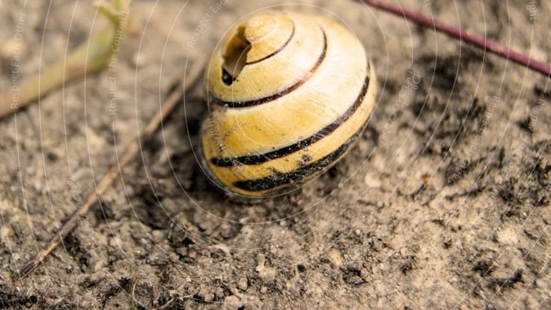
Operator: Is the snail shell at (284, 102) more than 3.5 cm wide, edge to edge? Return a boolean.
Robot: false
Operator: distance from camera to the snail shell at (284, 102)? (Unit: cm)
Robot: 8
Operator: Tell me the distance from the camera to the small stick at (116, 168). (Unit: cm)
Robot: 10
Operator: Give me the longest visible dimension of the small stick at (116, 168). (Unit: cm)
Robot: 3
